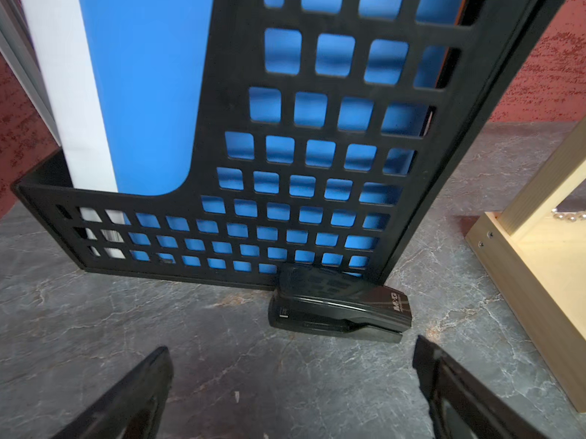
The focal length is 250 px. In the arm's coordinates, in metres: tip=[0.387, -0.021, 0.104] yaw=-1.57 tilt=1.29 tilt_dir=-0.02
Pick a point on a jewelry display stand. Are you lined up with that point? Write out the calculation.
Jewelry display stand: pixel (573, 282)
Where the gripper would land if lowered vertically: (285, 415)
Offset right in the picture ≈ 0.274 m
Offset up in the picture ≈ 0.097 m
Picture right, in the arm's axes = (cos(yaw), sin(yaw)) = (cos(-1.57), sin(-1.57)) = (0.001, -1.000)
Picture up, in the arm's axes = (-sin(yaw), cos(yaw)) = (1.000, 0.001)
Move = offset right × picture right + offset up × picture up = 0.274 × (0.001, -1.000) + 0.097 × (1.000, 0.001) = (0.097, -0.274) m
New position = tip + move = (0.387, -0.021) + (0.097, -0.274) = (0.484, -0.295) m
Length of the move = √(0.097² + (-0.274)²) = 0.291 m
Lined up (within 0.02 m)? 0.291 ≥ 0.02, so no
